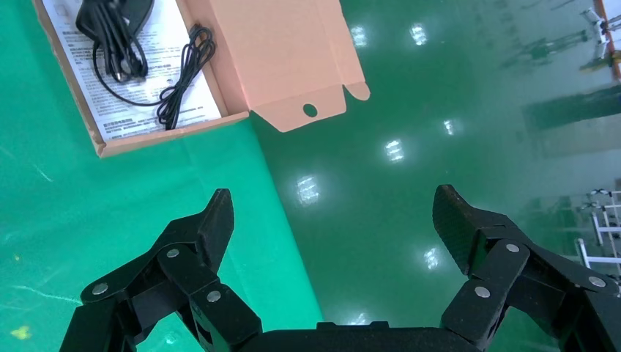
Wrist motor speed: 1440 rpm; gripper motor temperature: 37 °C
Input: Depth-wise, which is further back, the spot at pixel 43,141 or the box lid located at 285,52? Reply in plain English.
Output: I think the box lid located at 285,52.
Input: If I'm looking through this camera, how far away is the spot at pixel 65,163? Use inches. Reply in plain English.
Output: Maybe 13.3 inches.
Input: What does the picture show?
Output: A black two-fingered gripper is held above the edge of a green surface, with an open cardboard box holding a black device and cable nearby.
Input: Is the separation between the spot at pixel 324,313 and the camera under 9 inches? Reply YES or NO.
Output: NO
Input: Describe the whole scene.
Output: An open cardboard box sits on a bright green surface, with a black device, a coiled cable and a printed sheet inside. Beyond the surface's edge is a shiny dark green floor reflecting lights, with some metal frames at the right. The black fingers of a gripper reach in from the bottom.
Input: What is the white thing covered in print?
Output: It is a sheet of paper with printed text.
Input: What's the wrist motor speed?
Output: 1440 rpm
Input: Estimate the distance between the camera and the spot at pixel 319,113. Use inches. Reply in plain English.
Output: The depth is 19.2 inches.
